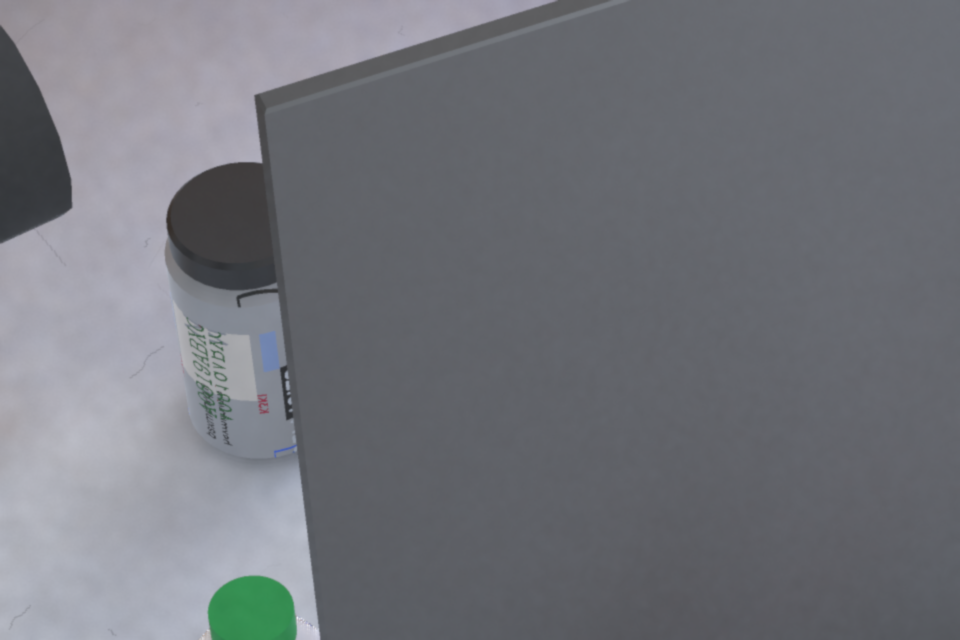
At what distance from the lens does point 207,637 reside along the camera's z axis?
120.6 centimetres

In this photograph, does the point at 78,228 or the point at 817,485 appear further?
the point at 78,228

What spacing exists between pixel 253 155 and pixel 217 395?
176mm

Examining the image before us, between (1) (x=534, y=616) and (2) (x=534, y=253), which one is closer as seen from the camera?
(2) (x=534, y=253)

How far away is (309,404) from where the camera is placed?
97.4cm

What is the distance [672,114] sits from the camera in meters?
0.948

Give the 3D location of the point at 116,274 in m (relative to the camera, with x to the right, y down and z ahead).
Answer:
(-0.153, -0.019, 1.447)

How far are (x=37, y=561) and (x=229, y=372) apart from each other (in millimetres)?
107

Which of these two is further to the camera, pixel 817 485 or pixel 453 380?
pixel 817 485

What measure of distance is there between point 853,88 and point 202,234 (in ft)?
1.292

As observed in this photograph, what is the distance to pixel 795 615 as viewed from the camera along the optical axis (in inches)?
45.20

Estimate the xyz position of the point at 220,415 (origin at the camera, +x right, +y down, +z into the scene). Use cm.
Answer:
(-10.2, 3.8, 135.5)

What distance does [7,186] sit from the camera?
1.101 meters

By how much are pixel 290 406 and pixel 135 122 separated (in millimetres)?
212

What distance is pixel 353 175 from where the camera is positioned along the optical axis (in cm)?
91.5

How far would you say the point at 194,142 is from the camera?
1498 mm

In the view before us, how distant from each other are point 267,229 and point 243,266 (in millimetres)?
20

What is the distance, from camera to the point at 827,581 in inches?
44.93

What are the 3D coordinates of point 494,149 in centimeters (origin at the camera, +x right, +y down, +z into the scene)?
(0.4, -4.6, 92.9)

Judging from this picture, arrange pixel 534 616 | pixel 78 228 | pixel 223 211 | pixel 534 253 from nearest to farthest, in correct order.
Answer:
pixel 534 253
pixel 534 616
pixel 223 211
pixel 78 228

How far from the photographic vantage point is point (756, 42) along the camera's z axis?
3.085ft

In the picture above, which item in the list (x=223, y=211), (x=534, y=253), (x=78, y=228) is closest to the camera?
(x=534, y=253)

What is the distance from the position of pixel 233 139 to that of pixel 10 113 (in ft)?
1.329
